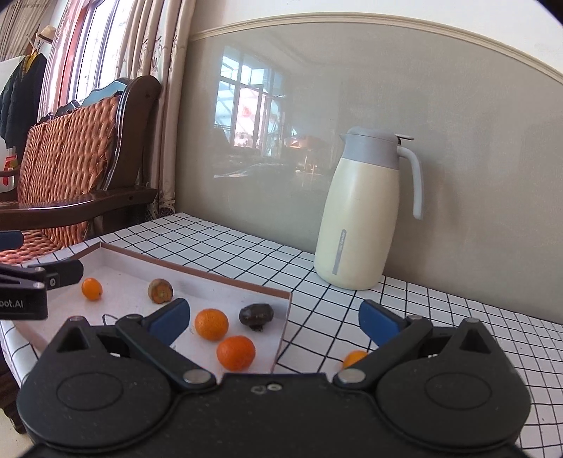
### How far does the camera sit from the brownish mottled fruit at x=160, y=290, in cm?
That's 33.3 cm.

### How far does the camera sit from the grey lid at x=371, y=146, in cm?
That's 37.7 cm.

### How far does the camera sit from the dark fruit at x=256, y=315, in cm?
That's 31.2 cm.

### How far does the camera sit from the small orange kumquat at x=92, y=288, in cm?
That's 29.9 cm.

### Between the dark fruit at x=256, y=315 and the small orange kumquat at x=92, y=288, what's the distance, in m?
roughly 0.235 m

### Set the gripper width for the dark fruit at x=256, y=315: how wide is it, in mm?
I'd estimate 38 mm.

